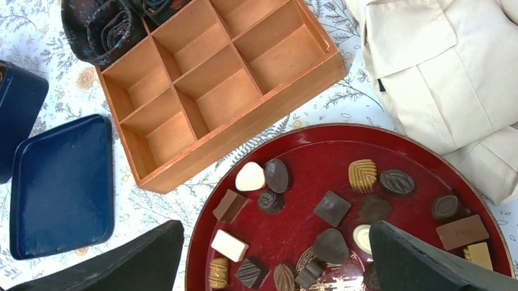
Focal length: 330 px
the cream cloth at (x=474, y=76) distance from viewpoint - 281 millimetres.
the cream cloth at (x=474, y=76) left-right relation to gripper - Right.
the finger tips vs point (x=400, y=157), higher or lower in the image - Lower.
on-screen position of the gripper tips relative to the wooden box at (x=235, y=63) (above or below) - Below.
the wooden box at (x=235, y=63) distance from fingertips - 299 millimetres.
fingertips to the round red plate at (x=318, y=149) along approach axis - 172 millimetres.
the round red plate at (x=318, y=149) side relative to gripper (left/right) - Right.
